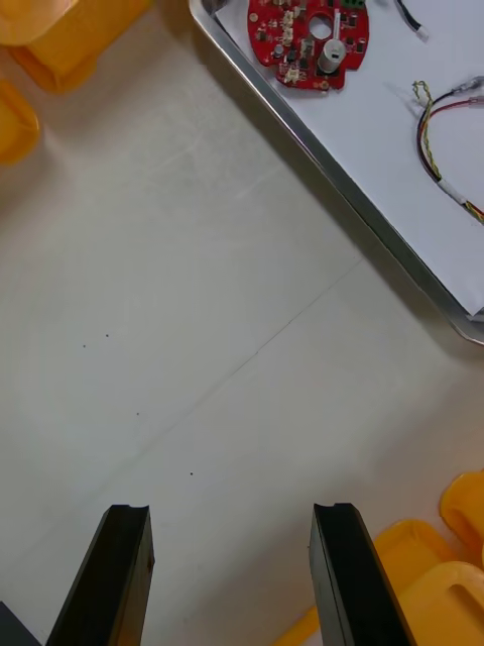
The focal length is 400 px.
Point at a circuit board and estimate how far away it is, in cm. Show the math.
Pixel: (308, 35)
Edge pixels: (251, 46), (366, 46)
Apparent size = 366 - 251 = 115 px
Actual size ≈ 8.5 cm
Depth = focal length · actual size / apparent size = 400 · 8.5 / 115 = 29.6 cm
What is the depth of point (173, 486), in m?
0.305
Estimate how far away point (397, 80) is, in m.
0.294
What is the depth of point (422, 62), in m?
0.293
